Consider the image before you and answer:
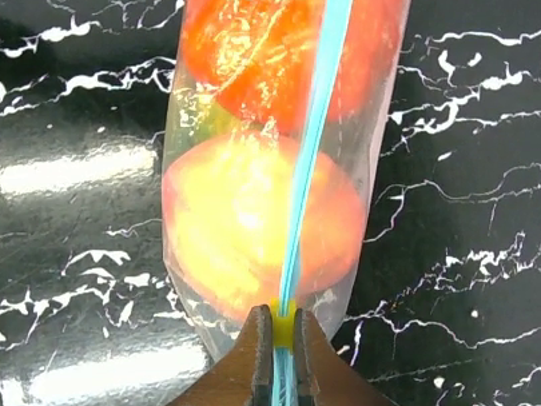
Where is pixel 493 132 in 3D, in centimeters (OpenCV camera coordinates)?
(14.6, -4.6, 34.2)

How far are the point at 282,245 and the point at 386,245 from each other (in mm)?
176

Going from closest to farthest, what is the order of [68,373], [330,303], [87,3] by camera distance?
[330,303] → [68,373] → [87,3]

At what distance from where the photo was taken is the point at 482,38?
1.154 ft

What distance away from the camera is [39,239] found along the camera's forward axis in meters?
0.310

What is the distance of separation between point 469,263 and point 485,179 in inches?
2.21

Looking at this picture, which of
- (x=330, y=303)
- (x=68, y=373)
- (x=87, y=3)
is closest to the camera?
(x=330, y=303)

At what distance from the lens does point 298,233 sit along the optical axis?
0.163 metres

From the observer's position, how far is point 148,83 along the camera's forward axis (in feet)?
1.082

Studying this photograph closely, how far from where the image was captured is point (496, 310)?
0.323m

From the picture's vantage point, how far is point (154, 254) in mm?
313

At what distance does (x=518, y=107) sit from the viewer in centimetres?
34.6

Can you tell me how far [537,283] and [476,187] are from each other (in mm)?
74

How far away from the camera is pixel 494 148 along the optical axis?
34.0 centimetres

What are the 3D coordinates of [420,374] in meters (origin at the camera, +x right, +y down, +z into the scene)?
(0.093, 0.106, 0.313)

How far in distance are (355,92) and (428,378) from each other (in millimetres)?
201

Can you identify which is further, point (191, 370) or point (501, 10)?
point (501, 10)

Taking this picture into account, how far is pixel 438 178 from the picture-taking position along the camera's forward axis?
334 mm

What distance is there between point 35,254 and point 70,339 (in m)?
0.054

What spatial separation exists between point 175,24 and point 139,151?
8.3cm

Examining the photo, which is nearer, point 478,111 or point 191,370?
point 191,370

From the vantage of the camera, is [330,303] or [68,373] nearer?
[330,303]

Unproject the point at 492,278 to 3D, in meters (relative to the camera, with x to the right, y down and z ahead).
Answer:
(0.142, 0.048, 0.326)
